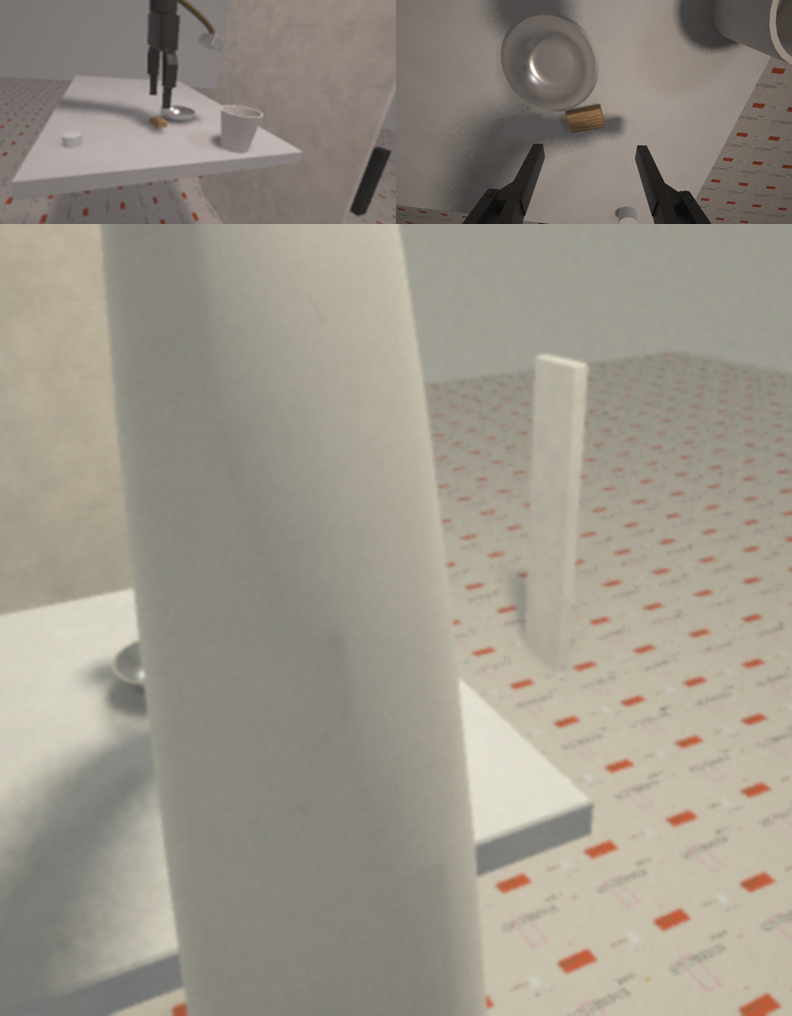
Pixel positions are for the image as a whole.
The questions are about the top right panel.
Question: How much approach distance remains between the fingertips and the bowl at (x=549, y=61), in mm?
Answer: It's 65 millimetres.

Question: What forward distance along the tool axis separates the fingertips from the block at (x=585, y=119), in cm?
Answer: Estimated 4.7 centimetres.

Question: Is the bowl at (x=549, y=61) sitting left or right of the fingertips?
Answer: Confirmed: left.

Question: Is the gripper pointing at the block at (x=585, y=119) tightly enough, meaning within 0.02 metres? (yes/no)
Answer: Yes.

